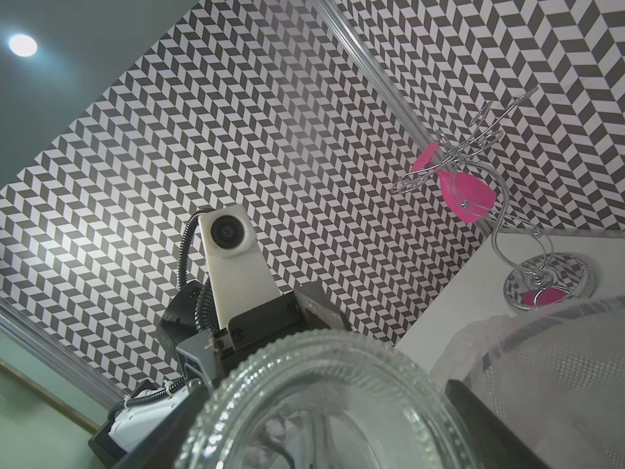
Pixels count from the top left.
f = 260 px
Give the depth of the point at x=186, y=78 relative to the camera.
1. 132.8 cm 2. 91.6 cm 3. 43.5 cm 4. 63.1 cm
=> 4
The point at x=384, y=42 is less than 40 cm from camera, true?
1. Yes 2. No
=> 2
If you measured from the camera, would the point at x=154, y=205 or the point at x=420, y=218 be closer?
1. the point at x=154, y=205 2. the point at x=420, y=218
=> 1
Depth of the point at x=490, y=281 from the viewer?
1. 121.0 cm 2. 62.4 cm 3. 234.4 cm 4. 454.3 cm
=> 2
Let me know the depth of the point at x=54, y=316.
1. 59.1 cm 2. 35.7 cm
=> 1
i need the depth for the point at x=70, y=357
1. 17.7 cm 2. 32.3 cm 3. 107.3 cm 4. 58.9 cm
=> 4
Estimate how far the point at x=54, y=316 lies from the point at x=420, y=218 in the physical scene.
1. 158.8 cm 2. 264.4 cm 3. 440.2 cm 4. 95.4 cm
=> 4
